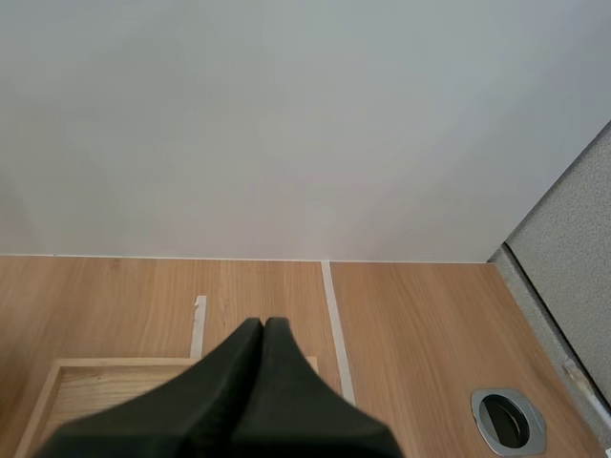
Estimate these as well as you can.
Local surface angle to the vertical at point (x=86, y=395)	90 deg
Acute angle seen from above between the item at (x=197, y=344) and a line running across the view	84 deg
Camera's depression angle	44 deg
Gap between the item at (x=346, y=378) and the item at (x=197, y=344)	15.1 centimeters
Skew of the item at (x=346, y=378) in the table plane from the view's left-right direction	84 deg
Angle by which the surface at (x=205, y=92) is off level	86 deg
